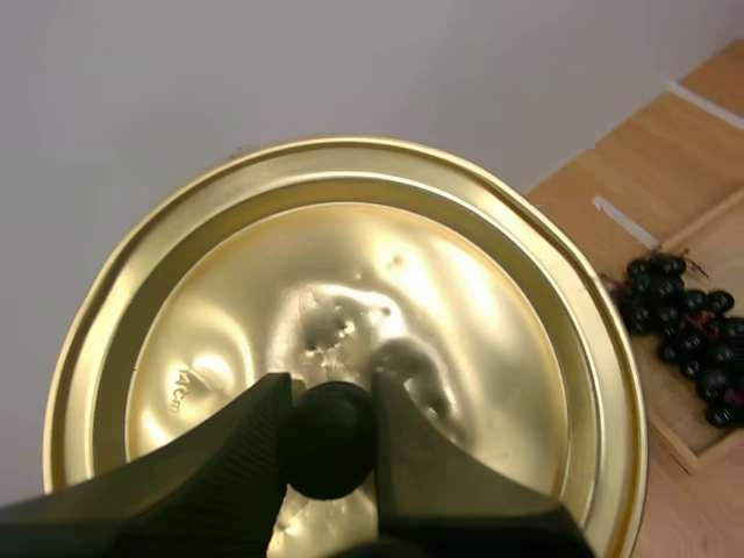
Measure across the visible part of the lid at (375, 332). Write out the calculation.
Physical size ≈ 16.3 cm
Edge pixels: (86, 298), (632, 363)
Size in the image = √((632 − 86)² + (363 − 298)²) = 550 px
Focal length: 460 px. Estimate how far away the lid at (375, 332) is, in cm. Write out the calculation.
Depth = focal length × physical size ÷ size in the image = 460 × 16.3 ÷ 550 = 13.6 cm
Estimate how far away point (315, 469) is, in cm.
11.2
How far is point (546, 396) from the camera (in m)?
0.136
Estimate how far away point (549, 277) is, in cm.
13.4
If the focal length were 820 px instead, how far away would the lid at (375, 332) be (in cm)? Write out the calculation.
Depth = focal length × physical size ÷ size in the image = 820 × 16.3 ÷ 550 = 24.3 cm
